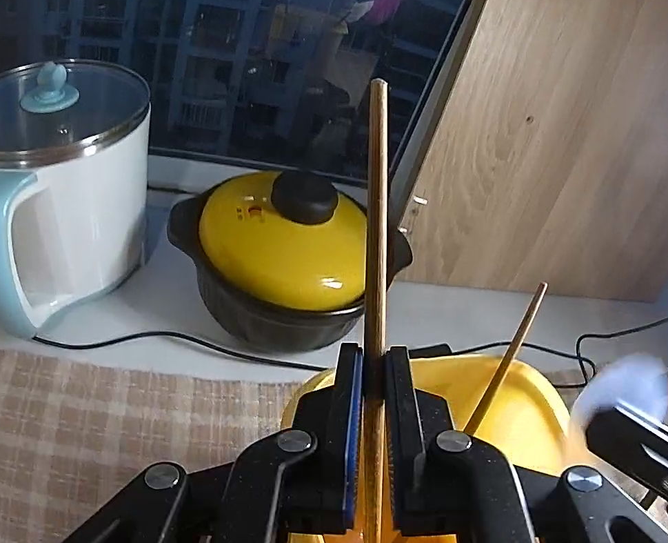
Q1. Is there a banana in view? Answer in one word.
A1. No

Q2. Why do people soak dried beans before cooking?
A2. Soaking softens the beans so they cook faster and more evenly.

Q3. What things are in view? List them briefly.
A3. Lidded pots, wooden sticks, yellow container, black cable, gripper

Q4. The point at (535,408) is how far from the camera? I need it in m.
A4. 0.201 m.

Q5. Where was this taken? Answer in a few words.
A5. On a counter by a window

Q6. Between the point at (535,408) and the spot at pixel (451,114), how far is it? I need it in m.
A6. 0.253 m.

Q7. Is the spot at pixel (599,243) more distant from the camera than 0.7 m?
A7. No.

Q8. Which one's nearer, the spot at pixel (114,25) or the spot at pixel (522,285)?
A8. The spot at pixel (114,25).

